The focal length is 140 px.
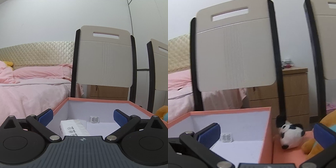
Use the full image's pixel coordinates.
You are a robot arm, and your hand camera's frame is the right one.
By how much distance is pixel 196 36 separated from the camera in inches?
20.07

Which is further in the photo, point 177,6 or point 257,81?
point 177,6

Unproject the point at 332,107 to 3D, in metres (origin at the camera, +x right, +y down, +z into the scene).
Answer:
(0.627, 0.179, 0.986)

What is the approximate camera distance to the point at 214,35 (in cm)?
49.4

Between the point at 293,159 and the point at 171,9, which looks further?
the point at 171,9

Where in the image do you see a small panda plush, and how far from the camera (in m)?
[291, 134], 0.301 m

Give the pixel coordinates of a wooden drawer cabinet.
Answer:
[290,93]

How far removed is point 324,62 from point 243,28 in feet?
0.95

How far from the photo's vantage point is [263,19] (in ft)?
1.49

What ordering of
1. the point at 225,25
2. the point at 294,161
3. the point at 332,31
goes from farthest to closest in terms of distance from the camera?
the point at 225,25
the point at 332,31
the point at 294,161

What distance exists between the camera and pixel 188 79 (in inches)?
35.23

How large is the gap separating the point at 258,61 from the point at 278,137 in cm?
24.4

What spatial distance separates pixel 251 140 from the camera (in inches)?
17.58

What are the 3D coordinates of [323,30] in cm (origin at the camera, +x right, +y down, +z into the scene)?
(23.2, -18.0, 41.3)

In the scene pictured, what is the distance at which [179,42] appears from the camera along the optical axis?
4.143 ft

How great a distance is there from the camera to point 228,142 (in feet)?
1.49

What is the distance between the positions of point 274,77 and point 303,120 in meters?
0.58

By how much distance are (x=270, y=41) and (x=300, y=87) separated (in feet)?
1.67

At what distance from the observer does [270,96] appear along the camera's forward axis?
0.89 m
